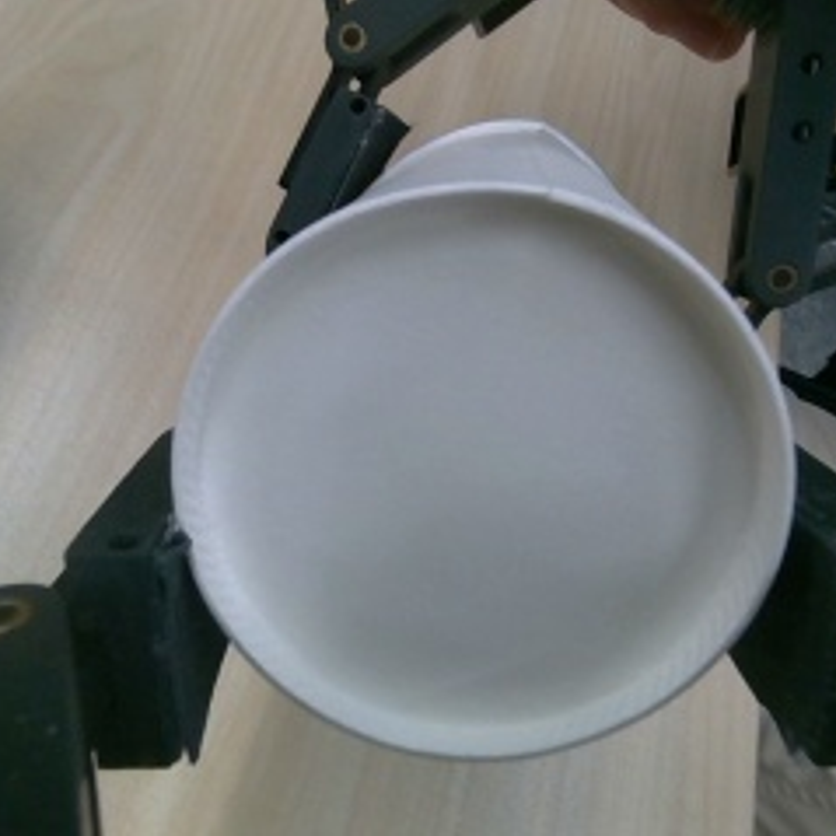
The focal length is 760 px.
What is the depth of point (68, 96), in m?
0.223
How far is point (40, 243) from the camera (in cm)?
20.3
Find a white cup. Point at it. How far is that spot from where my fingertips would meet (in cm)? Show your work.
Where the fingertips would meet: at (456, 467), depth ≈ 11.4 cm
White cup: at (480, 477), depth ≈ 7.4 cm
Ahead = object depth - fingertip depth = 7.4 - 11.4 = -4.0 cm
Right of the fingertips ≈ -0.1 cm
Down from the fingertips ≈ -0.2 cm
Total distance = √(ahead² + right² + down²) = √((-4.0)² + (-0.1)² + (-0.2)²) = 4.0 cm
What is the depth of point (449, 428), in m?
0.073
